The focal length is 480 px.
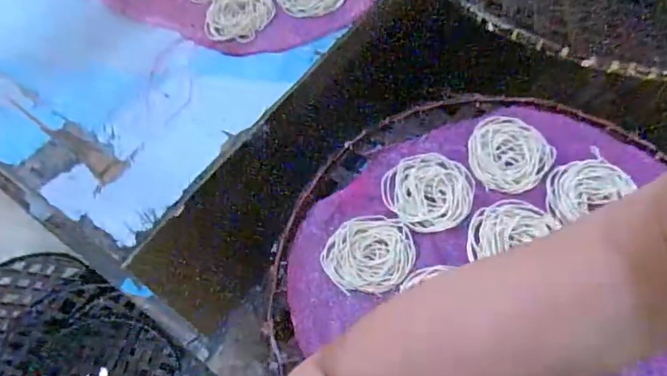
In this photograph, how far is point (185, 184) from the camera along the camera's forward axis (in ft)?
1.358

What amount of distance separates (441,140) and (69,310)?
3.789 ft

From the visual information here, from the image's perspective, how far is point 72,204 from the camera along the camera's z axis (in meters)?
0.412

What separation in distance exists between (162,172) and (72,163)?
0.086 metres

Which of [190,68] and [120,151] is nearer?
[120,151]

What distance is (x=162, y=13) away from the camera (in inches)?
21.00

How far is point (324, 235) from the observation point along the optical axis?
0.414 m

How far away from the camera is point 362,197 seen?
1.438 feet

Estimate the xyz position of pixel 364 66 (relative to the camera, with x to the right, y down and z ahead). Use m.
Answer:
(0.032, -0.123, 0.488)

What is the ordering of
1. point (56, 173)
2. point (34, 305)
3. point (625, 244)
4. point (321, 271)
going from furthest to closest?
point (34, 305), point (56, 173), point (321, 271), point (625, 244)

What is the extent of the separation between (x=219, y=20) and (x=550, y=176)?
0.370 meters

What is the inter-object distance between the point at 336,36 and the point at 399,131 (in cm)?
11.9

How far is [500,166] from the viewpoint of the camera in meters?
0.429

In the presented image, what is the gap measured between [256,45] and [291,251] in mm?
226

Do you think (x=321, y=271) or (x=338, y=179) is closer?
(x=321, y=271)

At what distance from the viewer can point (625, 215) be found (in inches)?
6.73

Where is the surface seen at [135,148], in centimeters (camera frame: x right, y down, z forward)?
(-18.0, -3.6, 44.2)

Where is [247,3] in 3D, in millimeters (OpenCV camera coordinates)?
(-94, -201, 530)

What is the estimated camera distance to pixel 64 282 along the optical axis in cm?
123.8

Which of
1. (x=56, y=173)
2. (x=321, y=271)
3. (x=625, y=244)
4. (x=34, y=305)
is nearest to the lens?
(x=625, y=244)

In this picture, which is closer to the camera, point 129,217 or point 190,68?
point 129,217

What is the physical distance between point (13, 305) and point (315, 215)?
108.3 centimetres

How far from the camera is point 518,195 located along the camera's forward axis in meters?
0.415
